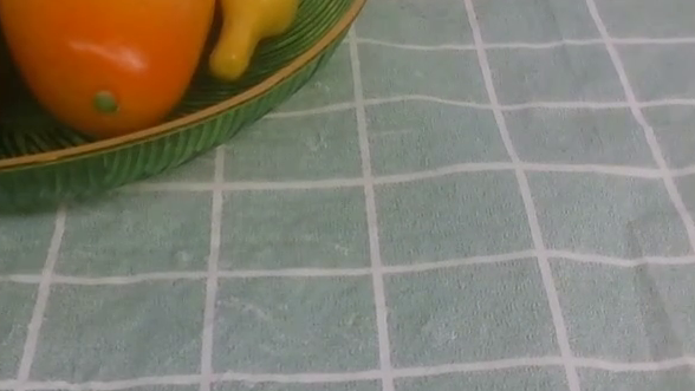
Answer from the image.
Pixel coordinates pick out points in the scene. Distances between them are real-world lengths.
Between pixel (307, 239) and pixel (240, 115), how far is it?
1.7 in
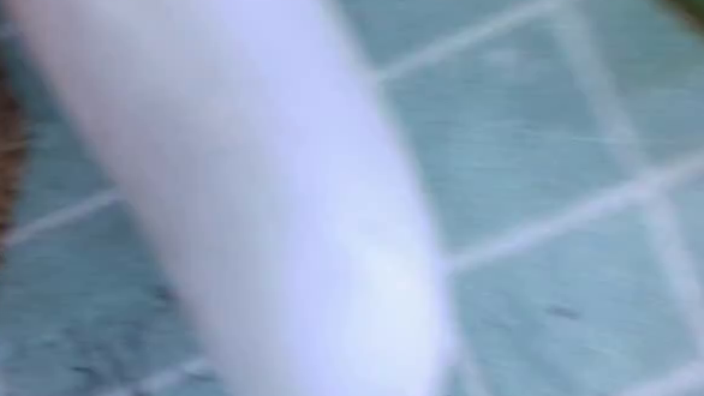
Between pixel (464, 204) and pixel (33, 262), how far is it?
3.6 in
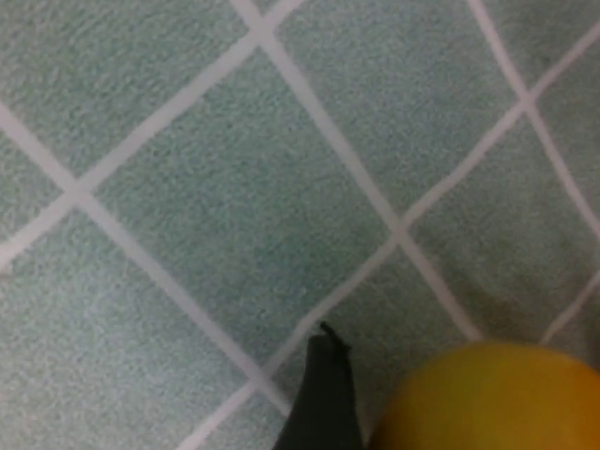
Between pixel (365, 360) and pixel (530, 335), how far is it?
2.0 in
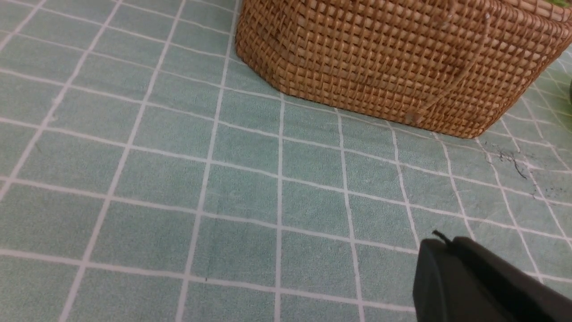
Between pixel (456, 187) and pixel (180, 84), how far is it?
9.4 in
